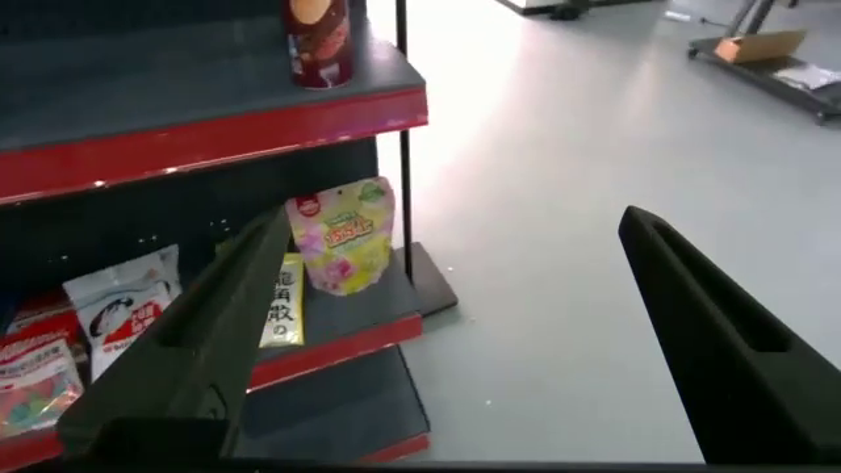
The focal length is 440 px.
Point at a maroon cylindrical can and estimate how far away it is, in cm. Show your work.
Location: (319, 32)
Endpoints: (288, 44), (350, 44)
Apparent size = 350 − 288 = 62 px
Real size ≈ 5.9 cm
Distance from the camera = focal length × real size ÷ apparent size = 440 × 5.9 ÷ 62 = 41.9 cm
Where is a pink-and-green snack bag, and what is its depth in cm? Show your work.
Location: (344, 237)
Endpoints: (302, 252), (391, 227)
Apparent size = √((391 − 302)² + (252 − 227)²) = 92 px
Real size ≈ 15.6 cm
Distance from the camera = focal length × real size ÷ apparent size = 440 × 15.6 ÷ 92 = 74.6 cm
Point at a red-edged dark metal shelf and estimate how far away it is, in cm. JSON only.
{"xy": [197, 138], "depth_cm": 39.6}
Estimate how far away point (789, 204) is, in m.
1.988
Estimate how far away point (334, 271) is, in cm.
74.5
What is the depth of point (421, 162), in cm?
197.8
